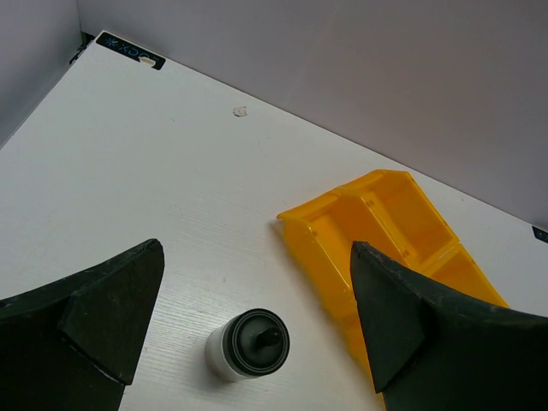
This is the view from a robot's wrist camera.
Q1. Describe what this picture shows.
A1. A gripper's two dark fingers reach over a white table holding a yellow-orange compartment tray and a small pale container with a black top.

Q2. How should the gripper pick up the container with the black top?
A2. Close the fingers gently around its sides and lift it straight up, keeping it upright.

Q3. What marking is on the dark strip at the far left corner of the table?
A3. Blue lettering or symbols

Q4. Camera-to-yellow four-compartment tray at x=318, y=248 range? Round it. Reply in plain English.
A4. It's about 0.44 meters away.

